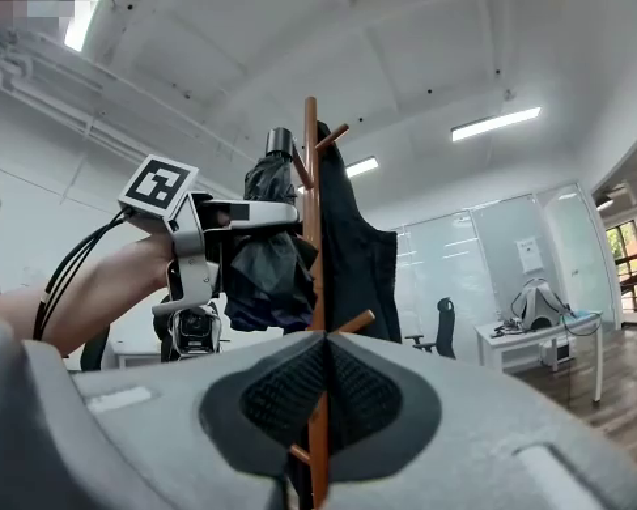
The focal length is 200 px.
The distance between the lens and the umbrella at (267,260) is 0.7 ft.
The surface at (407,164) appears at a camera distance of 10.8 ft.
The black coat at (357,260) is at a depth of 1.3 ft.
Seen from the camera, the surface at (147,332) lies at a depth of 6.1 ft.
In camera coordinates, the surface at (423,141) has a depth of 9.2 ft.
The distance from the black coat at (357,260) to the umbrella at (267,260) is 0.7 ft.
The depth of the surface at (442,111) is 7.3 ft.
